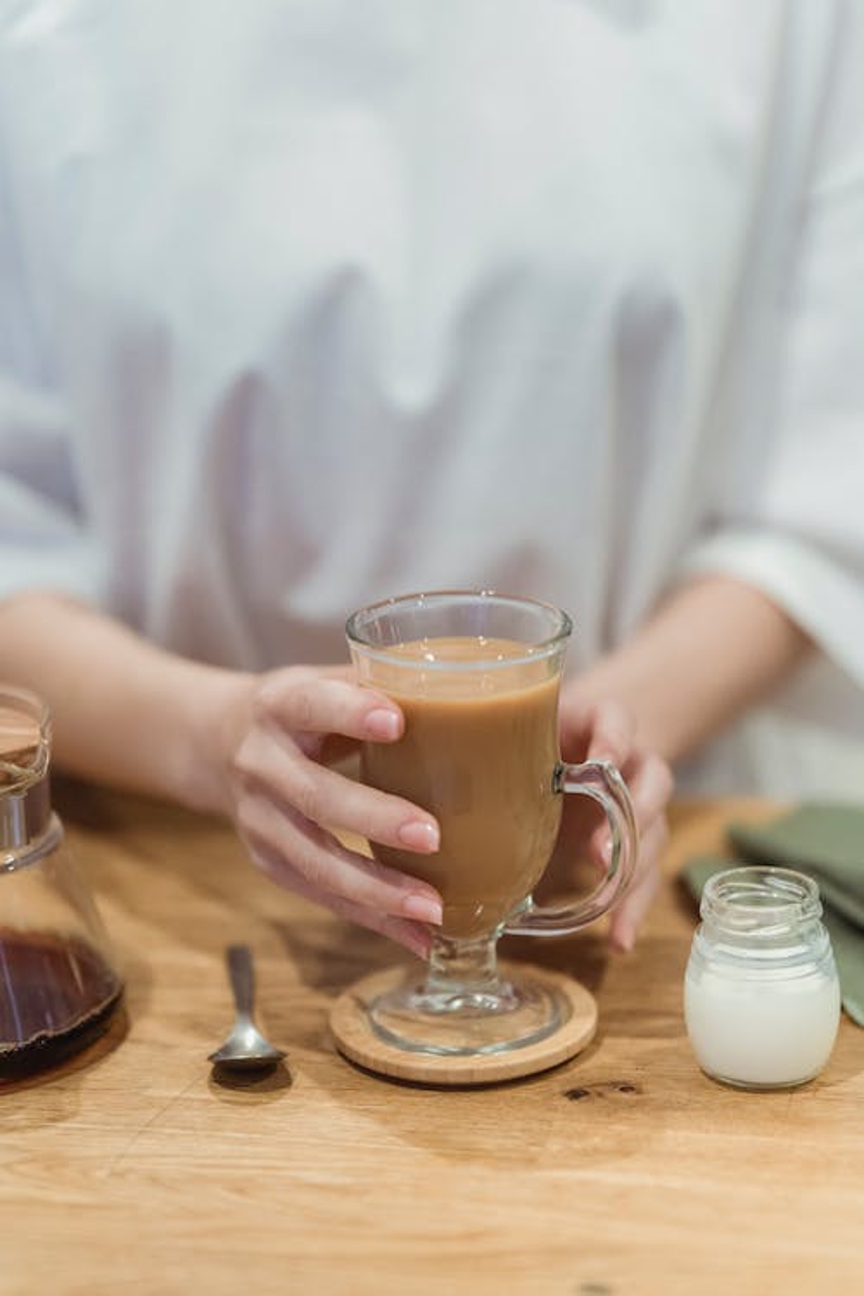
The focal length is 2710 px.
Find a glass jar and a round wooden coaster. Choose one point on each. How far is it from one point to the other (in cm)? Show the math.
Glass jar: at (761, 980), depth ≈ 88.6 cm
Round wooden coaster: at (448, 1063), depth ≈ 89.8 cm
Difference across the image ≈ 10.6 cm
Depth difference = 89.8 - 88.6 = 1.2 cm
Total distance = √(difference across the image² + depth difference²) = √(10.6² + 1.2²) = 10.7 cm
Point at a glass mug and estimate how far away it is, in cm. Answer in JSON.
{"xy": [481, 804], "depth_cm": 89.0}
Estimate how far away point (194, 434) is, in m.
1.124
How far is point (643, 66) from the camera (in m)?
1.118
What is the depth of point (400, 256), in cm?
110.6
